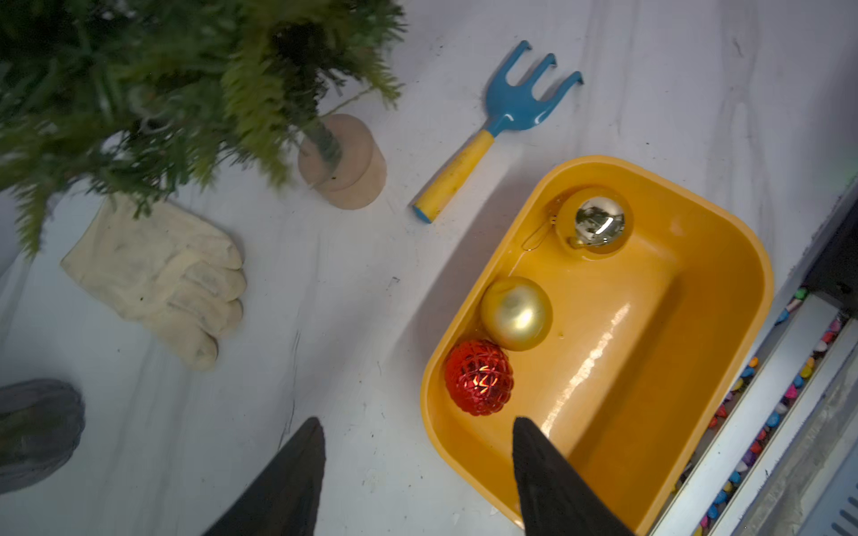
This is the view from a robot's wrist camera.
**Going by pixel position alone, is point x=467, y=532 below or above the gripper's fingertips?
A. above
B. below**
B

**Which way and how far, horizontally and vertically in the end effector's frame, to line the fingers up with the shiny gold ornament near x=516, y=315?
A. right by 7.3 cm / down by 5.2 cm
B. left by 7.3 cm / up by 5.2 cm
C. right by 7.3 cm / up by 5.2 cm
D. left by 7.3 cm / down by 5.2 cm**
A

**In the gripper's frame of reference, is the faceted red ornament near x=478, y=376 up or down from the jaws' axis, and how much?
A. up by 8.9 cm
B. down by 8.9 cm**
B

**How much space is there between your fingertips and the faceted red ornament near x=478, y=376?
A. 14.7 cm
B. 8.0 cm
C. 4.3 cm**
A

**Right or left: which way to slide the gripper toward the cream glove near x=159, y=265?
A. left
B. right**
A

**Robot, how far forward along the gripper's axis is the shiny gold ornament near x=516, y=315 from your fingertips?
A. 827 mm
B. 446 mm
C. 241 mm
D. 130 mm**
D

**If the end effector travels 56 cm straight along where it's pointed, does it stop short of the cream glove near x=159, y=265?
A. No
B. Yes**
A

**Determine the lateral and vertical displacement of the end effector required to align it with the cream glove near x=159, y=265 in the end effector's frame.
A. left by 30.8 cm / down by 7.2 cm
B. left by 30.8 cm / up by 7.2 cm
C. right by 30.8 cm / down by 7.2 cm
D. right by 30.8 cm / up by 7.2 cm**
A

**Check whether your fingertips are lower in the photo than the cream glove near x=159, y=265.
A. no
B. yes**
B

